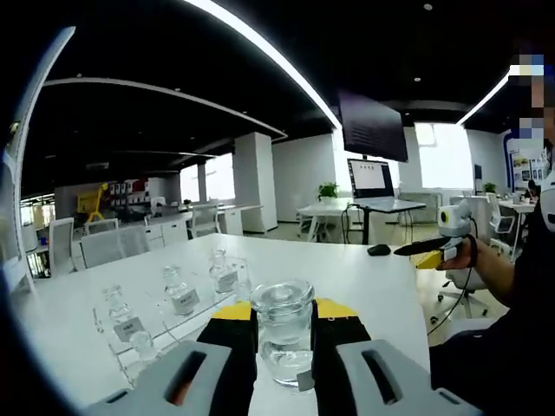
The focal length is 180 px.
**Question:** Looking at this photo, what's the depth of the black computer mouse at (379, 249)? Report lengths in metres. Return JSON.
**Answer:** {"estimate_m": 0.64}

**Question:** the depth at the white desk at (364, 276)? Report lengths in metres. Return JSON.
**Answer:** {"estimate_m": 0.49}

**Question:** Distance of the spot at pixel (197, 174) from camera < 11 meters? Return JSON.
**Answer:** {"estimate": true}

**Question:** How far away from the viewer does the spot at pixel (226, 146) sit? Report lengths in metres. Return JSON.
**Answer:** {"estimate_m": 5.05}

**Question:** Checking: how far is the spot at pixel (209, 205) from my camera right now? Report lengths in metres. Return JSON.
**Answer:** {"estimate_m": 2.62}

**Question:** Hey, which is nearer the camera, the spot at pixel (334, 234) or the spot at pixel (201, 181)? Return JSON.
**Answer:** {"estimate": "spot at pixel (334, 234)"}

